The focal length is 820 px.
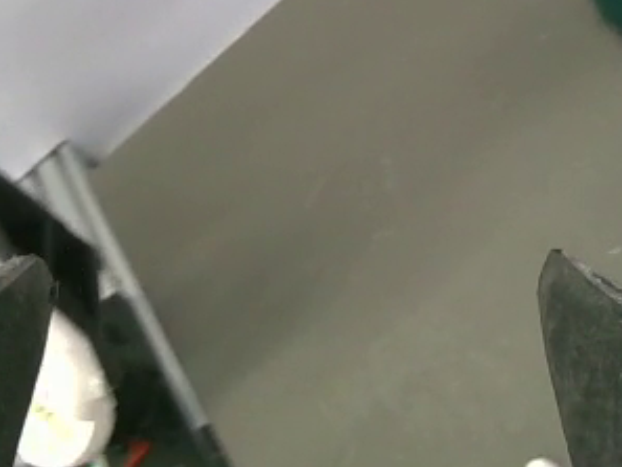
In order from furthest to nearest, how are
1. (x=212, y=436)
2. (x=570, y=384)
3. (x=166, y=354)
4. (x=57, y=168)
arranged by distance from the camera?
(x=57, y=168)
(x=166, y=354)
(x=212, y=436)
(x=570, y=384)

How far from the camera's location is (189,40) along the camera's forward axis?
2.661ft

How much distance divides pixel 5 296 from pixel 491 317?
0.438 meters

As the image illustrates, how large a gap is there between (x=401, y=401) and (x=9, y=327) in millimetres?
432

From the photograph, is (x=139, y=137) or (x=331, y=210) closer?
(x=331, y=210)

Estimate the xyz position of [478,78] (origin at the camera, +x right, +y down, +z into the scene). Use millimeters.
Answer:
(127, -118, 615)

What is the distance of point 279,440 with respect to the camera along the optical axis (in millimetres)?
568

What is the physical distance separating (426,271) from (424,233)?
29 millimetres

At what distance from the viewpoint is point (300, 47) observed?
0.724 metres

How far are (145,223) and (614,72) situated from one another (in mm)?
403

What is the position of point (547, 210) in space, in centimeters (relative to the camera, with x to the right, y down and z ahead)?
(15.7, -1.6, 54.4)

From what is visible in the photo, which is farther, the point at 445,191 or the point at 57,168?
the point at 57,168

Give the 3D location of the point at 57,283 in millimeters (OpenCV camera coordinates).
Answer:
(-92, 18, 302)

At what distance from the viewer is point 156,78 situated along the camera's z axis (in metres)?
0.824

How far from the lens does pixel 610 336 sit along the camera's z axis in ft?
0.383

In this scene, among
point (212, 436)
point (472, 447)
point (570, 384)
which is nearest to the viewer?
point (570, 384)

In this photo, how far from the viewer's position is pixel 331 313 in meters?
0.590

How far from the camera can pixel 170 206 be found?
71.4cm

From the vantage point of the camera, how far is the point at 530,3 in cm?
62.2

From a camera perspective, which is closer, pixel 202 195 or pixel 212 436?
pixel 212 436

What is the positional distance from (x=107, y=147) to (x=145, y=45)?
0.121m

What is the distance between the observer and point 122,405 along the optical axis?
2.027ft

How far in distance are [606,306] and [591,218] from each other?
0.430 m
